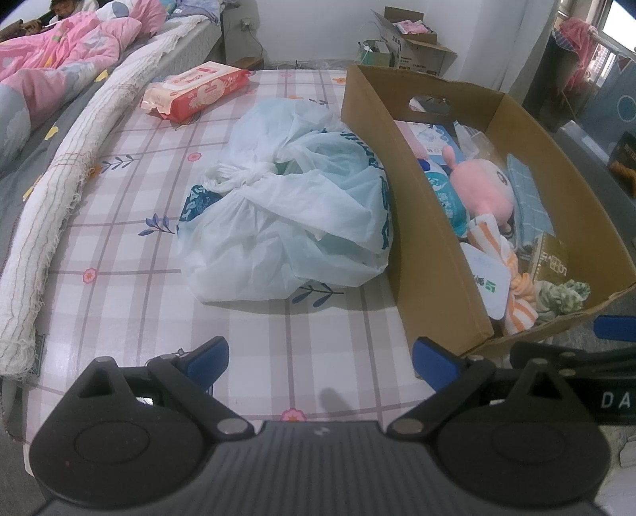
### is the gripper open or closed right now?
it's open, with the blue pads spread apart.

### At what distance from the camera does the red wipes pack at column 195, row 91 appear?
~40.5 cm

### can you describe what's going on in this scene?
a black gripper with blue pads is held over a surface covered with a plaid, leaf-patterned cloth, where a tied plastic bag and a red packet are sitting. to the right is an open cardboard box filled with mixed items, including a pink plush toy and some rolled cloths. there's a bed with pink and grey bedding on the left and more boxes against the wall at the back.

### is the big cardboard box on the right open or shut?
open at the top

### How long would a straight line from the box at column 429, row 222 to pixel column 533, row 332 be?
~10.8 cm

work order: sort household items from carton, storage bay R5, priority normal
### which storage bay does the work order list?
bay R5

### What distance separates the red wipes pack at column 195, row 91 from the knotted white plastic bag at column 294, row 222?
~37.6 cm

